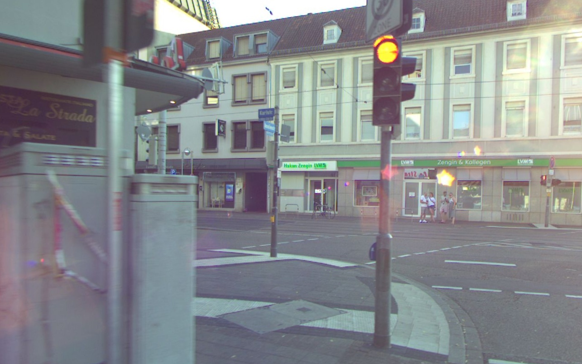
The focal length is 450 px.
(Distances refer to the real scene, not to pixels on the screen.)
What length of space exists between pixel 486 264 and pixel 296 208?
2264 centimetres

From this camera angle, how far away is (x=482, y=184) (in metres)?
28.1

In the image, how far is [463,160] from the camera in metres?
28.1

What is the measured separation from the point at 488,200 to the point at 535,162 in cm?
319

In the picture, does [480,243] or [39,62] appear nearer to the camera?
[39,62]

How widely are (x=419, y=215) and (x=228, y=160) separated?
13697 mm

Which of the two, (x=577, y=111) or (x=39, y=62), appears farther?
(x=577, y=111)

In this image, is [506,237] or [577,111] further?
[577,111]

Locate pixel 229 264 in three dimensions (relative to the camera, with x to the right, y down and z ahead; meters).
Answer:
(-1.30, 1.67, 9.32)

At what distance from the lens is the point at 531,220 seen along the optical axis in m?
27.0

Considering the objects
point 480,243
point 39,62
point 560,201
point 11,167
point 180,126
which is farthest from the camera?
point 180,126

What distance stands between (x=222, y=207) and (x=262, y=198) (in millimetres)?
4040

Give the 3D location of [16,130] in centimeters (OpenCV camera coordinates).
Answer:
(-330, -59, 521)

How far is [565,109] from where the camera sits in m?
26.7

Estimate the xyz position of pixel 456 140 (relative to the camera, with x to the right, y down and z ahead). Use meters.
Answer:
(10.17, -2.44, 28.70)

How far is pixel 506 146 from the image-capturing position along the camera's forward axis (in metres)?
27.7

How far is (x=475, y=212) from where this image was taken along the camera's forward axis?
28.2 m

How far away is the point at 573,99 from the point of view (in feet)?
87.7

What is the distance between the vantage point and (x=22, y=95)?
209 inches

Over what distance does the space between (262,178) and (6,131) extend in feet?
106

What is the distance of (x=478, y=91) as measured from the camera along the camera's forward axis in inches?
1116

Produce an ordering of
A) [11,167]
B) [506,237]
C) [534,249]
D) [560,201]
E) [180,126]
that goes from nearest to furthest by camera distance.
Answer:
1. [11,167]
2. [534,249]
3. [506,237]
4. [560,201]
5. [180,126]

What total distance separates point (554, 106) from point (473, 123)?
4.19 meters
